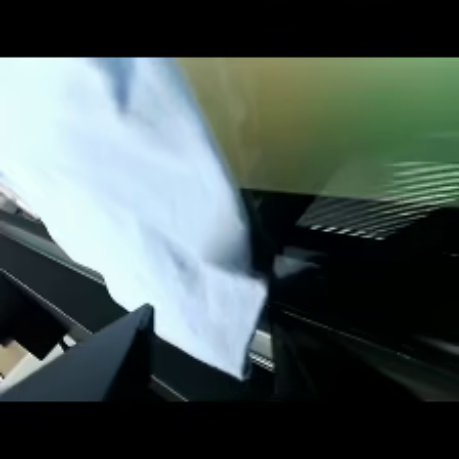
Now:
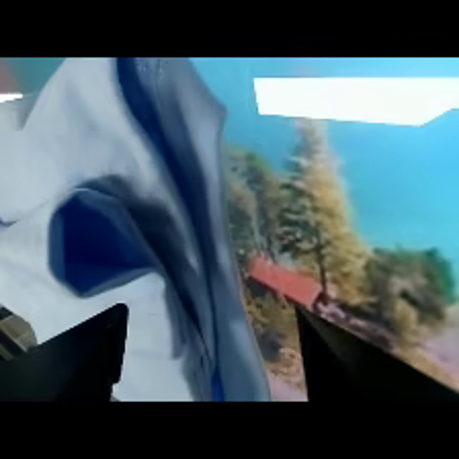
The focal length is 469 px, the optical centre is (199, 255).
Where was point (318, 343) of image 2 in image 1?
on the gripper
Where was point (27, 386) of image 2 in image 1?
on the gripper
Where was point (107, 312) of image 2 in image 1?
on the gripper
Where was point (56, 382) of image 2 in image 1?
on the gripper
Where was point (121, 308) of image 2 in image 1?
on the gripper
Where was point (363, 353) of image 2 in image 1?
on the gripper
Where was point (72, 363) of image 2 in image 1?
on the gripper
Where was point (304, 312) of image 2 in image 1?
on the gripper
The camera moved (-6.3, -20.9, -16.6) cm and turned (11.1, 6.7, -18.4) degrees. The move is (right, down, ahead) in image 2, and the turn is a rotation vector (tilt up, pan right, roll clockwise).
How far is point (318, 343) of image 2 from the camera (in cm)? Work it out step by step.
Same point in image 1: it moves with the camera, so can't triangulate
Estimated depth ≈ 13.9 cm
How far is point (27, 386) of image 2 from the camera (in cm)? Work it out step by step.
Same point in image 1: it moves with the camera, so can't triangulate
Estimated depth ≈ 10.1 cm
